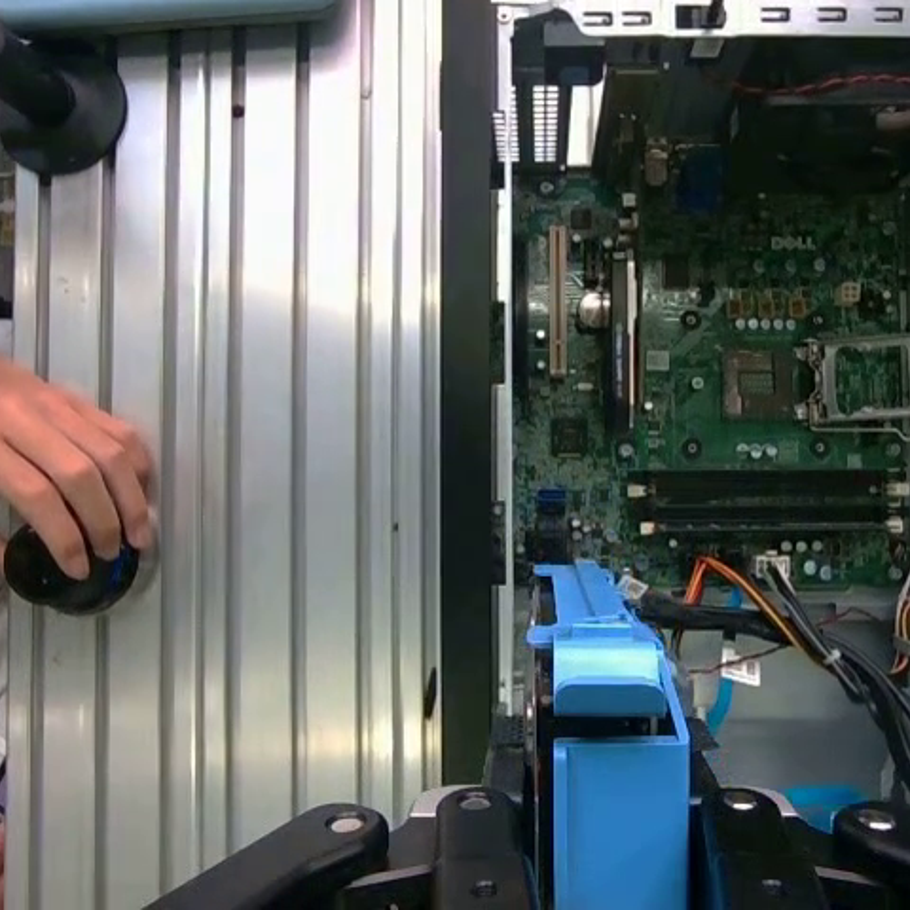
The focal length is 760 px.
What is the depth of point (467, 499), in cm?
28.0
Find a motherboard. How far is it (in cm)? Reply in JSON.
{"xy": [683, 332], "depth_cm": 44.0}
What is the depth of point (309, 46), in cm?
46.7
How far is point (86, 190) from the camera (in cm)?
46.3
